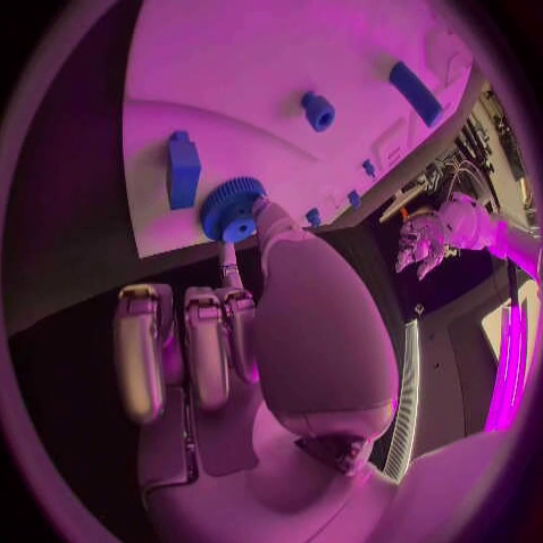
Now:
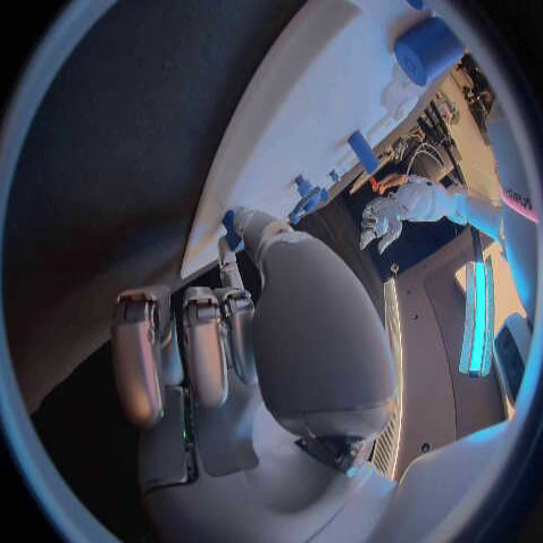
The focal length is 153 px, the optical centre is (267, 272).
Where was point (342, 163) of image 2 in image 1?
[380, 149]
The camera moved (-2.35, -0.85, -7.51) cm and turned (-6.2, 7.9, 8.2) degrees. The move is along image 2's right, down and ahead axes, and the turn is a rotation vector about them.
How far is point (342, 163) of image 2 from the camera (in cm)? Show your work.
Match in image 1: (380, 149)
Lens distortion: too large to triangulate
Depth by eye ~ 21.2 cm
